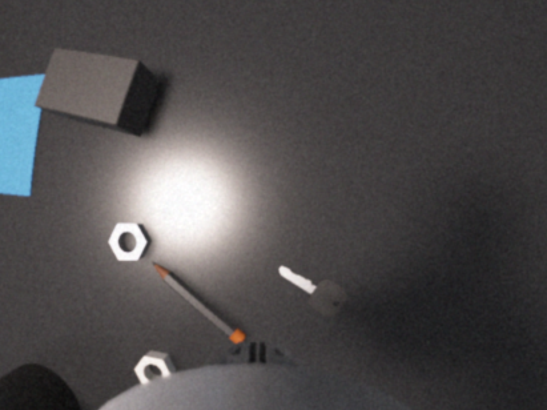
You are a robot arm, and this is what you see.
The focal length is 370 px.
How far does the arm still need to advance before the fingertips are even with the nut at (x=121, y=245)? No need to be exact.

0.13 m or so.

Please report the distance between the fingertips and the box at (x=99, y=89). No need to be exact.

Around 0.19 m to the box at (x=99, y=89).

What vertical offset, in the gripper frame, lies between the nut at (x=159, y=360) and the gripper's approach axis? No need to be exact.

Go 0.06 m down.

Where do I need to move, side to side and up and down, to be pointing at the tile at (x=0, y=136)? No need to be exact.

Correction is 0.23 m left and 0.11 m up.

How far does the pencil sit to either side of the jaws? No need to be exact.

0.04 m left to line up with the pencil.

